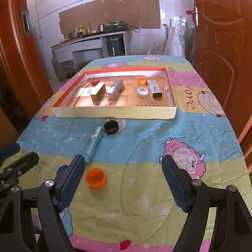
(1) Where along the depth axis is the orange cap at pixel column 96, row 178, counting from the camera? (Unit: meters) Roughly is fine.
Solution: 0.18 m
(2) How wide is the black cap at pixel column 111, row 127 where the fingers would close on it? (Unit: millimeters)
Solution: 31 mm
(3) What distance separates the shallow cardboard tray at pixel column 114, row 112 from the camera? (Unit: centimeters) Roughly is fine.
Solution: 28 cm
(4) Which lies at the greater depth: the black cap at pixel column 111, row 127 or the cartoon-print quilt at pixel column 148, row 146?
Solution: the black cap
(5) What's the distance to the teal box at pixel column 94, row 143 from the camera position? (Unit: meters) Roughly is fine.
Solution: 0.23 m
